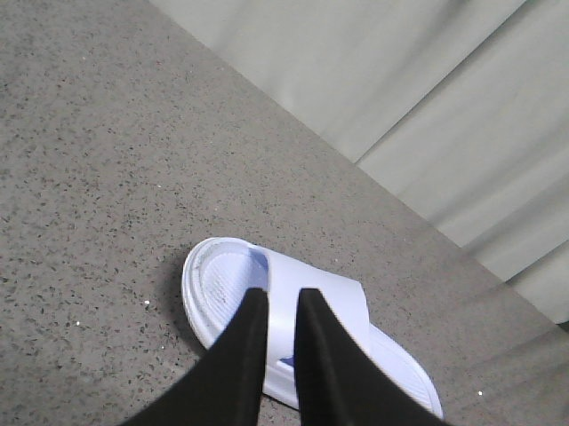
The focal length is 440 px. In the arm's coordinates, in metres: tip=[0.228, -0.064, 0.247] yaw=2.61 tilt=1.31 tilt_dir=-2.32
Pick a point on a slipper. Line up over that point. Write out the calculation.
Slipper: pixel (222, 266)
Spot straight below the gripper: below the image
Error right in the image ≈ 0.049 m
Error up in the image ≈ 0.123 m
Image right, in the arm's axes = (cos(yaw), sin(yaw)) = (cos(2.61), sin(2.61)) = (-0.862, 0.507)
Image up, in the arm's axes = (-sin(yaw), cos(yaw)) = (-0.507, -0.862)
Move = error right * image right + error up * image up = 0.049 * (-0.862, 0.507) + 0.123 * (-0.507, -0.862) = (-0.105, -0.081) m
Target = tip + move = (0.228, -0.064) + (-0.105, -0.081) = (0.123, -0.145) m
Distance to move = sqrt((-0.105)^2 + (-0.081)^2) = 0.133 m
Lined up before the move (within 0.02 m)? 0.133 >= 0.02, so no
